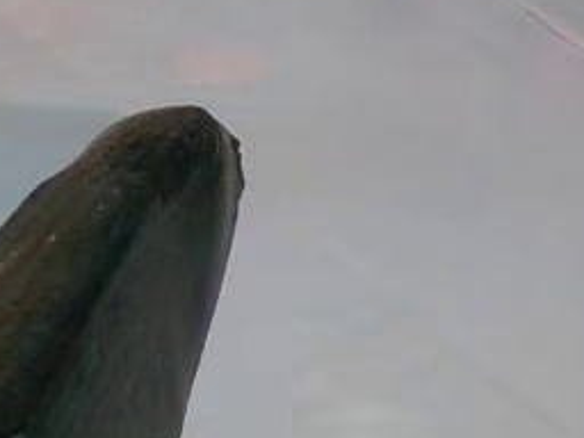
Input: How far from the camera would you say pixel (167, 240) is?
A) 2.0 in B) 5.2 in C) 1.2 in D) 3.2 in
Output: D
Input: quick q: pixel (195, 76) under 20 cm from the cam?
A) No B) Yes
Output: A
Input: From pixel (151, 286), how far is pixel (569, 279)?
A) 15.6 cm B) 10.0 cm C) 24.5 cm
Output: C
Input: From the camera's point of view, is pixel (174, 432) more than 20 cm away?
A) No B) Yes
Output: A
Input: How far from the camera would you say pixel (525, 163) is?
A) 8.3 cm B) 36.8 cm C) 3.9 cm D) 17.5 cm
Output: B
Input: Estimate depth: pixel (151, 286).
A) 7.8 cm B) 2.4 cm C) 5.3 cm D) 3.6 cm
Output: A
